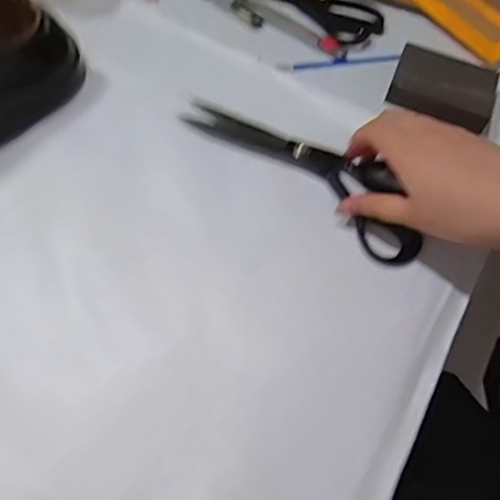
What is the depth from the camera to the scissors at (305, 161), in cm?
48.3
